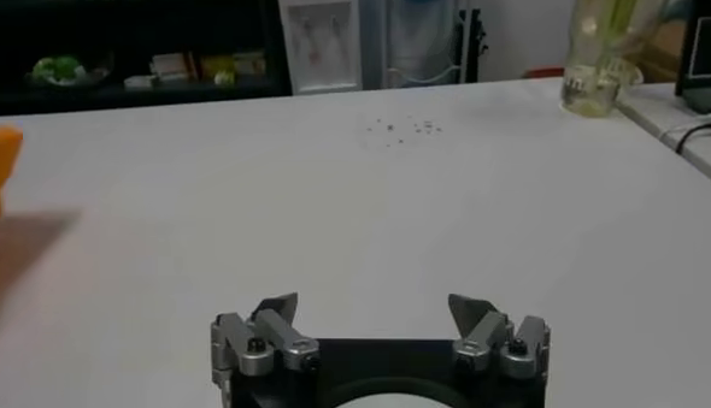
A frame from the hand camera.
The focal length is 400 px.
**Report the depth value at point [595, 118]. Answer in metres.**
0.561

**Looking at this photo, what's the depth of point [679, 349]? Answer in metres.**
0.273

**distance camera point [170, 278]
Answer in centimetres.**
36.1

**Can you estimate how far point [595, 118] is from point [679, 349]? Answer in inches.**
15.1

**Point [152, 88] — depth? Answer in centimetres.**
178.3

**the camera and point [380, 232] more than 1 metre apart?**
No

